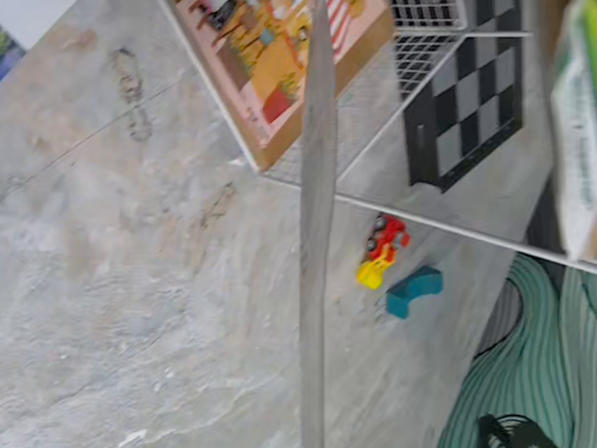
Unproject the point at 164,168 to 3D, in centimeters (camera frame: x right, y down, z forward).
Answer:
(-9.2, -3.7, 38.4)

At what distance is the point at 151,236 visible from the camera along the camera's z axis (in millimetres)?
390

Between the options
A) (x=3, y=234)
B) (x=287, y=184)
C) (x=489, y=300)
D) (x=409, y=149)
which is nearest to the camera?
(x=3, y=234)

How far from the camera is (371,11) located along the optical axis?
47.4 cm

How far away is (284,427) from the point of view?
0.540m

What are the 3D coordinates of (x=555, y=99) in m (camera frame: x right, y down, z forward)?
(0.093, -0.042, 0.190)

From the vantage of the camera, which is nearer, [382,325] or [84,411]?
[84,411]

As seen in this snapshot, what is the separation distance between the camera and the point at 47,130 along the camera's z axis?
328mm

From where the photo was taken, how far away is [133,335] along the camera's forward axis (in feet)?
1.316

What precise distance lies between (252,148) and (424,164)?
23.3cm

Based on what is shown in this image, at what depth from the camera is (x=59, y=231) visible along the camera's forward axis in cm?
34.7

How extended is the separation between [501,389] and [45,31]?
75.5cm

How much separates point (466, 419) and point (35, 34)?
0.756 m

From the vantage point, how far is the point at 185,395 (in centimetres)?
44.5

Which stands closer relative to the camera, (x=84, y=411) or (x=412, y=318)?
(x=84, y=411)

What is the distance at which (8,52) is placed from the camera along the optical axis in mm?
304

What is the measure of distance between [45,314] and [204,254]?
11.6cm

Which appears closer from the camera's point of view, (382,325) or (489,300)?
(382,325)

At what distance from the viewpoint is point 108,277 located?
0.377 meters

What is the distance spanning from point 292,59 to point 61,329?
24.3 cm

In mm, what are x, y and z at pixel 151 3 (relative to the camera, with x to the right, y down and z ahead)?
(-94, -133, 351)

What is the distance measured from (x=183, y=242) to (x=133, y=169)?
0.219 feet

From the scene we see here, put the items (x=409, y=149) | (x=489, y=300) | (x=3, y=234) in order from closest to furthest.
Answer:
(x=3, y=234) → (x=409, y=149) → (x=489, y=300)
